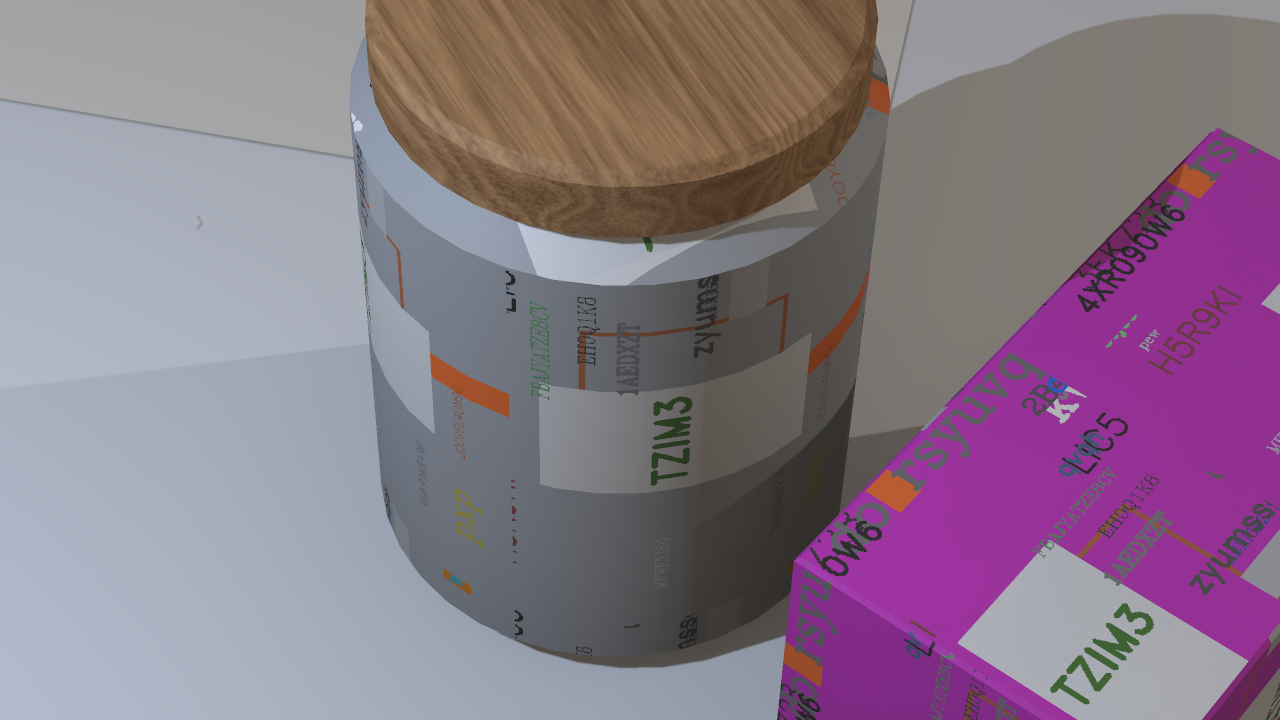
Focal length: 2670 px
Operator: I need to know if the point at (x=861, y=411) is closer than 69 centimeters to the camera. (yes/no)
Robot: Yes.
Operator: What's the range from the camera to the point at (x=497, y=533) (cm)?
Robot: Around 47 centimeters.
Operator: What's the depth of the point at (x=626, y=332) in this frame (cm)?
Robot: Around 42 centimeters.
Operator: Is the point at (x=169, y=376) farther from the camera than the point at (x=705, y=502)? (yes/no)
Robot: Yes.
